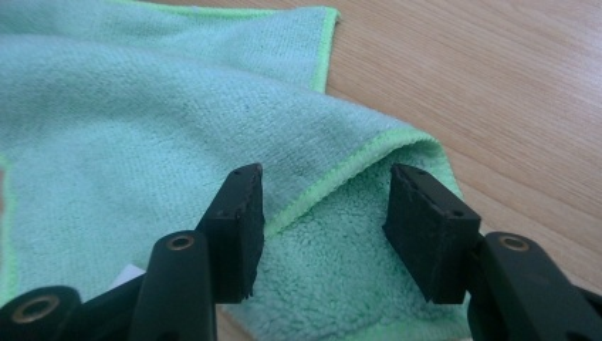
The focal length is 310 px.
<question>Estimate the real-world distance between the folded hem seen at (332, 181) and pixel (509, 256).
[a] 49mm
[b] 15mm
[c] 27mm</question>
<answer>a</answer>
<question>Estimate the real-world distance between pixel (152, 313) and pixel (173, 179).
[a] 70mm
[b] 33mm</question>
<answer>a</answer>
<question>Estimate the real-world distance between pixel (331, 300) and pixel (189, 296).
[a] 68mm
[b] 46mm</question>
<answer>b</answer>
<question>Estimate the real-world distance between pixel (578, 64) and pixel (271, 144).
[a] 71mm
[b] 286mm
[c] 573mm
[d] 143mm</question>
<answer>d</answer>
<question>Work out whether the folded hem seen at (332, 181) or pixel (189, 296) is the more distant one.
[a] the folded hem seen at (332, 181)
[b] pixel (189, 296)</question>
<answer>a</answer>
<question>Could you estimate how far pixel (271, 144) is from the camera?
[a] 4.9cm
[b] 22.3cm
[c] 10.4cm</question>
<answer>c</answer>
